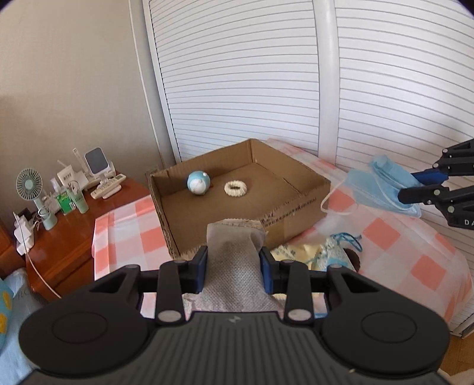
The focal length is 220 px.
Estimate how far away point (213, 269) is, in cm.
12.2
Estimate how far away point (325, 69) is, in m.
0.407
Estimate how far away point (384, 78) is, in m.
0.330
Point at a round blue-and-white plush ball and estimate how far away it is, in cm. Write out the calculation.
Position in the image: (198, 183)
Edge pixels: (194, 194), (202, 171)
Apparent size = sqrt((202 - 194)^2 + (194 - 171)^2) = 24 px
True size ≈ 4.8 cm
Distance from the camera = focal length * true size / apparent size = 220 * 4.8 / 24 = 44.0 cm
